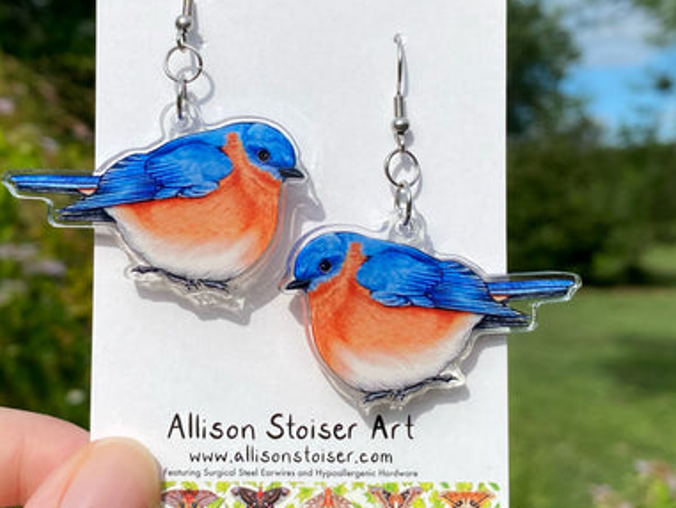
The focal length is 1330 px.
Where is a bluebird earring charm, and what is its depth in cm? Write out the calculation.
Position in the image: (403, 293)
Edges: (396, 38), (421, 389)
Span in the image = √((421 - 396)² + (389 - 38)²) = 352 px
True span ≈ 5.0 cm
Depth = focal length · true span / span in the image = 1330 · 5.0 / 352 = 18.9 cm
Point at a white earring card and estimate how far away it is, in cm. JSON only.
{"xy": [338, 123], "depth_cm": 19.3}
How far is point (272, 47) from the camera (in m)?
0.194
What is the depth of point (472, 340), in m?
0.190
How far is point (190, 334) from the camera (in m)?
0.191
